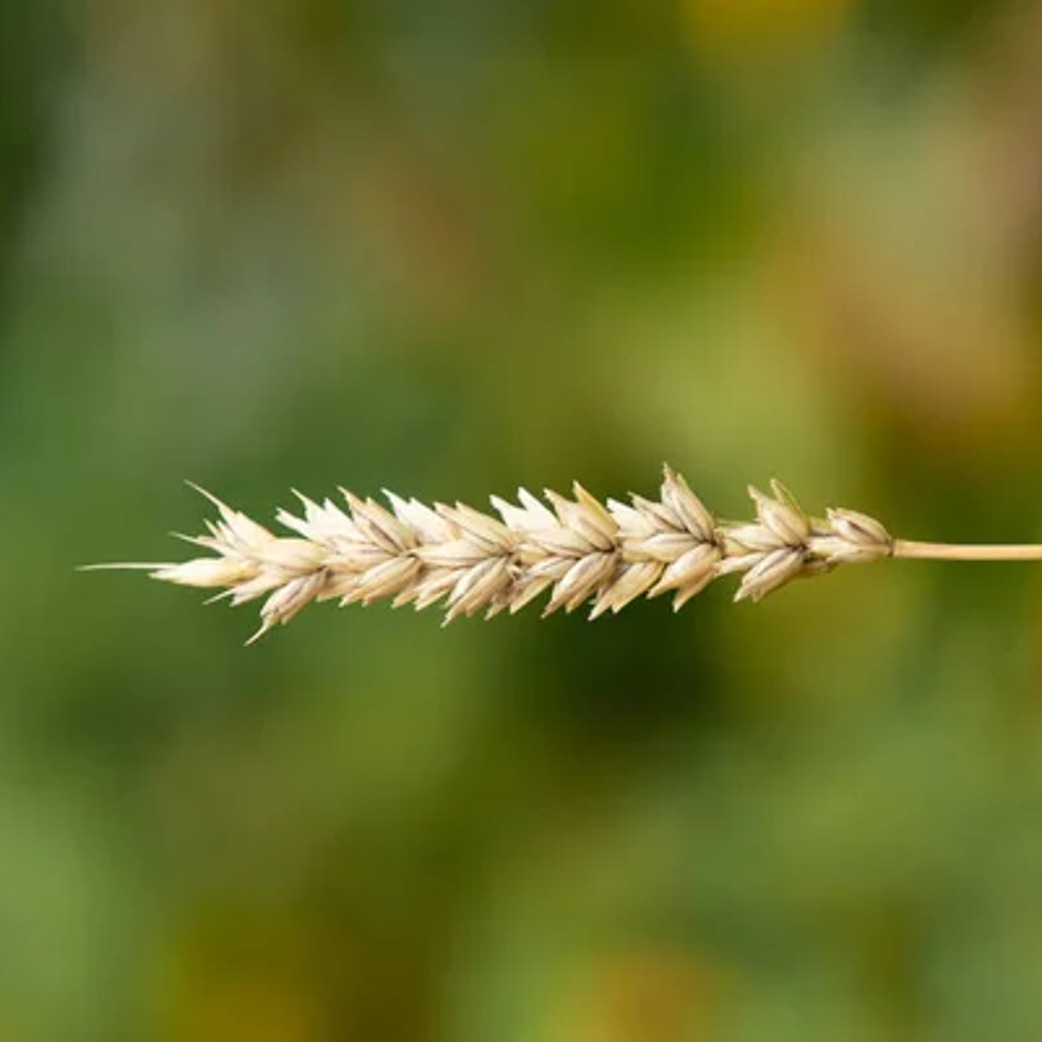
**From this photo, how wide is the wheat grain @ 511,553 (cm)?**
1.3

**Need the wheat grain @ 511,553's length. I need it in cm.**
8.3

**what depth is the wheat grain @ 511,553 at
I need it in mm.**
274

